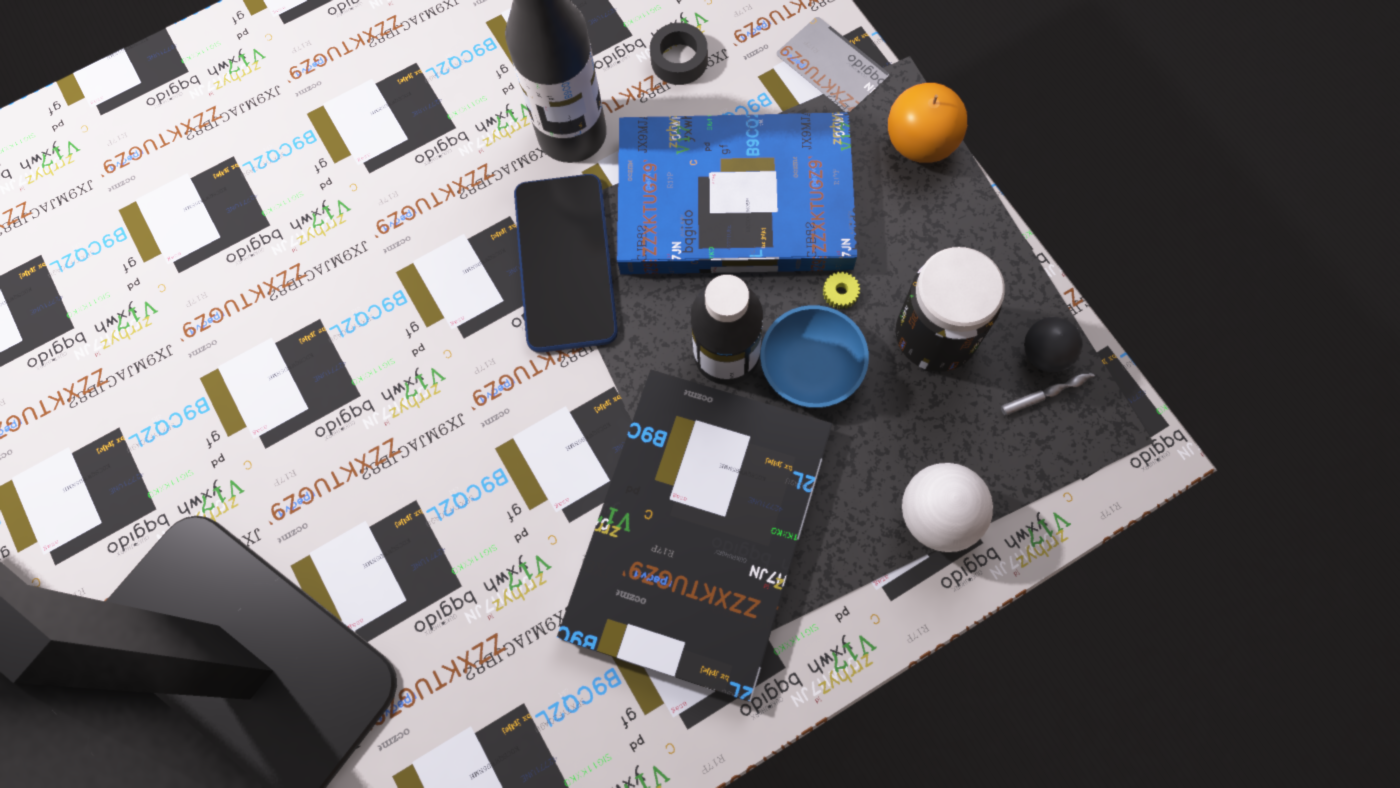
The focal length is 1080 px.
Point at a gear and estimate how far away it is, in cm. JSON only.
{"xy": [844, 283], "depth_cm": 86.2}
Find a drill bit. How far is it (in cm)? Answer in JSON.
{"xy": [1043, 394], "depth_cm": 83.0}
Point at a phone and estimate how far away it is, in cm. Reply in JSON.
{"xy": [564, 263], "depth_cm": 87.3}
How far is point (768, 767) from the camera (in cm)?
154.2
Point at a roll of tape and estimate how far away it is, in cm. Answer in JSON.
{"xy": [673, 38], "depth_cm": 93.4}
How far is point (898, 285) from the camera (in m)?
0.87
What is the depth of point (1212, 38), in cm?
188.8
